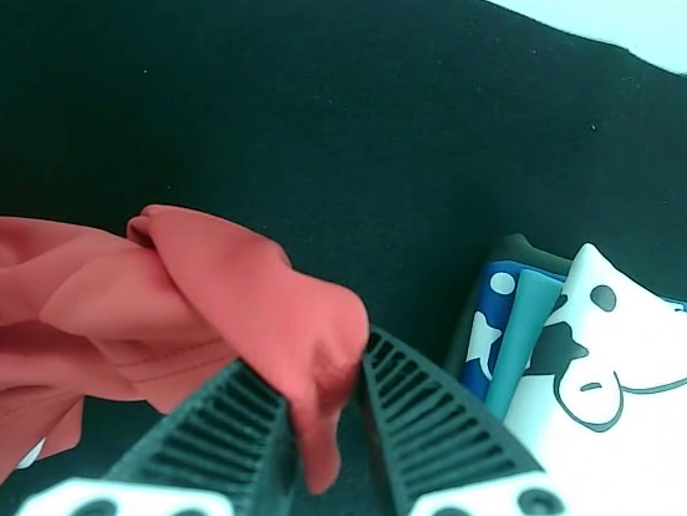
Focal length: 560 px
Q: how far away is the spot at pixel (x=498, y=138) from the camera in this shot
[1] 3 cm
[2] 14 cm
[3] 6 cm
[4] 30 cm
A: 4
Q: how far away is the spot at pixel (x=413, y=416) from the camera in this shot
[1] 10 cm
[2] 5 cm
[3] 2 cm
[4] 21 cm
A: 1
Q: how far away is the spot at pixel (x=159, y=454) from the camera in this shot
[1] 9 cm
[2] 14 cm
[3] 20 cm
A: 1
Q: how far away is the spot at pixel (x=467, y=491) from the camera in this shot
[1] 17 cm
[2] 81 cm
[3] 8 cm
[4] 37 cm
A: 3
Q: how far away is the spot at pixel (x=395, y=419) from the camera in this shot
[1] 10 cm
[2] 5 cm
[3] 40 cm
[4] 20 cm
A: 1
Q: how far away is the spot at pixel (x=537, y=479) from the camera in this shot
[1] 4 cm
[2] 8 cm
A: 2
Q: From the camera, how far is the spot at pixel (x=350, y=499)?
[1] 26 cm
[2] 45 cm
A: 1
